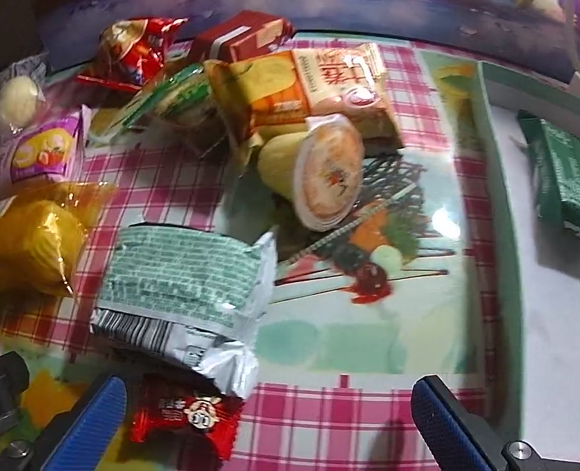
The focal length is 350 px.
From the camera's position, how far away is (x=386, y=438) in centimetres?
11.2

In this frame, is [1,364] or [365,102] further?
[365,102]

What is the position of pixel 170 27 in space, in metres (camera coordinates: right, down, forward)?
(-0.089, -0.167, 0.225)

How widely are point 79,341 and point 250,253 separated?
0.316 feet

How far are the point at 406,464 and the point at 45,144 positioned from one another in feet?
0.799

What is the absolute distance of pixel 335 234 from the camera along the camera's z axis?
15.8 centimetres

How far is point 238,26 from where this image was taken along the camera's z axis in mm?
221

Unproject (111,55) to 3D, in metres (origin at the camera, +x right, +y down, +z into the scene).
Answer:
(-0.133, -0.144, 0.215)

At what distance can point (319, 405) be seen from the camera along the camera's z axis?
0.121 m

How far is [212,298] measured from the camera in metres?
0.115

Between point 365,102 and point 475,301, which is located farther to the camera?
point 365,102

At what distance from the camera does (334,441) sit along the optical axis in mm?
113

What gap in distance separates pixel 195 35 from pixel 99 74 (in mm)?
92

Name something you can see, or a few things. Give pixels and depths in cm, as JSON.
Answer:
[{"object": "glossy bench", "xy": [439, 222], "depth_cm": 15.9}, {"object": "tray", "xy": [498, 194], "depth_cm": 14.3}]

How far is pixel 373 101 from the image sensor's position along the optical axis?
0.160 metres

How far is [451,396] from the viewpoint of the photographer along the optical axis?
0.088 m

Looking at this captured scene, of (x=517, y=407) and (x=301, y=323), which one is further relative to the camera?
(x=301, y=323)

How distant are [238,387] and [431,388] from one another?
6.6 centimetres
